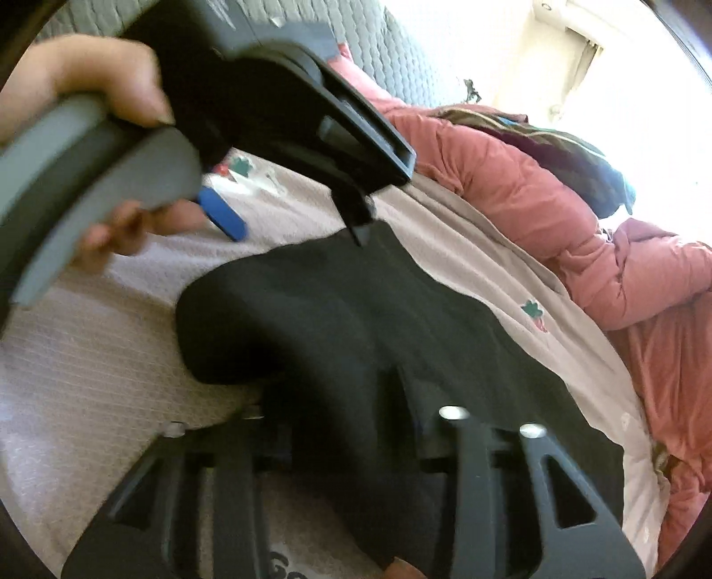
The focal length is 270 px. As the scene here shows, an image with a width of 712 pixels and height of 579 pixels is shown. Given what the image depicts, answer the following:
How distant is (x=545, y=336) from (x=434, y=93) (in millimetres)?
1279

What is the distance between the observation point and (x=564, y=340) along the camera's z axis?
1.054ft

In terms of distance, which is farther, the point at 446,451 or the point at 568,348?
the point at 568,348

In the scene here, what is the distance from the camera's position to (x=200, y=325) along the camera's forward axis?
0.101 metres

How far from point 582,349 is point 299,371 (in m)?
0.469

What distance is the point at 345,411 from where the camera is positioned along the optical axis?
9.0cm

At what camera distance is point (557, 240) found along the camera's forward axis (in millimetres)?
379

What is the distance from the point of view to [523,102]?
1.743 m

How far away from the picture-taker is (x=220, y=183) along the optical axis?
23.4 cm

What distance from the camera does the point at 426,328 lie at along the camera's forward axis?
17.0cm

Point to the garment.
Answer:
(356, 321)

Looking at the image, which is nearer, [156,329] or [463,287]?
[156,329]

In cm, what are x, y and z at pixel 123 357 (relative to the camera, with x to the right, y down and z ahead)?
(-10.4, 2.9, 8.8)

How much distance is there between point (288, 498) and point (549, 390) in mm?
229

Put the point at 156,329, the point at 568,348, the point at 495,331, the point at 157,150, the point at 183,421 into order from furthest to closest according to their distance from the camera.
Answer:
1. the point at 568,348
2. the point at 495,331
3. the point at 156,329
4. the point at 183,421
5. the point at 157,150

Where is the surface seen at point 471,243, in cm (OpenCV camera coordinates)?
(17.4, -7.4, 37.5)

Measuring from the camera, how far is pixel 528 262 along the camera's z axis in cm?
39.5

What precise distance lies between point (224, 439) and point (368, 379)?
63 millimetres
